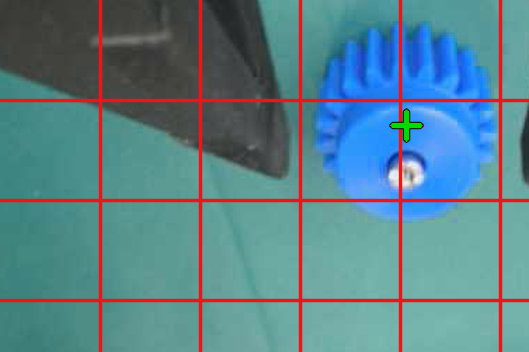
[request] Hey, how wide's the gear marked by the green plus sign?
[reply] ~63 mm.
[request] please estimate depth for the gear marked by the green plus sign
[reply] ~304 mm.
